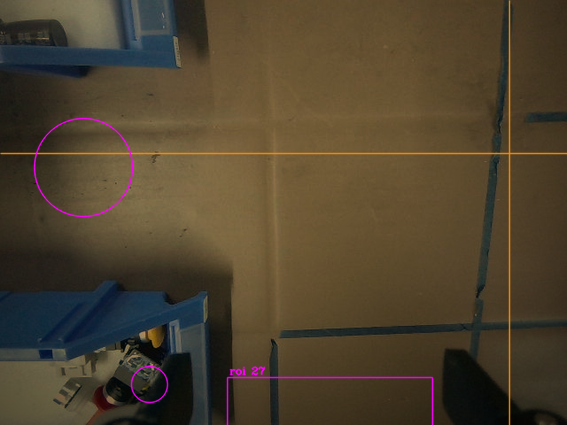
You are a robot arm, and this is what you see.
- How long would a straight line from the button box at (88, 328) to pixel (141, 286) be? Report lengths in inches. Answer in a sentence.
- From the button box at (88, 328) to pixel (141, 286) it is 3.6 inches.
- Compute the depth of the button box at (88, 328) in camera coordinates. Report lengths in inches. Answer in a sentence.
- The camera is separated from the button box at (88, 328) by 14.4 inches.
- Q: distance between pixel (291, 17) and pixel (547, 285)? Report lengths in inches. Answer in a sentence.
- The straight-line distance between pixel (291, 17) and pixel (547, 285) is 16.1 inches.
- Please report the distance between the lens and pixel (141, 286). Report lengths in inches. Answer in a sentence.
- Pixel (141, 286) has a depth from the camera of 17.9 inches.
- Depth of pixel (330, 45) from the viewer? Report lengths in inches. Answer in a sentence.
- The depth at pixel (330, 45) is 15.8 inches.
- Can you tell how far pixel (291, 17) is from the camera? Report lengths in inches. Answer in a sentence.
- The camera sees pixel (291, 17) at a depth of 15.5 inches.
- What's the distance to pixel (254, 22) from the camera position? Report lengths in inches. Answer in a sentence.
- From the viewpoint of this photo, pixel (254, 22) is 15.4 inches away.
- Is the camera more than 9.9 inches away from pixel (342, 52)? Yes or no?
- Yes
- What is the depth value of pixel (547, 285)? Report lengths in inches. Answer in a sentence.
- The picture puts pixel (547, 285) at a depth of 18.6 inches.
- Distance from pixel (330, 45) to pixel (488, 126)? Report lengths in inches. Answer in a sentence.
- Going straight from pixel (488, 126) to pixel (330, 45) covers 7.3 inches.
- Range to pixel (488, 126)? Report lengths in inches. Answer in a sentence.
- The distance from the camera to pixel (488, 126) is 16.7 inches.
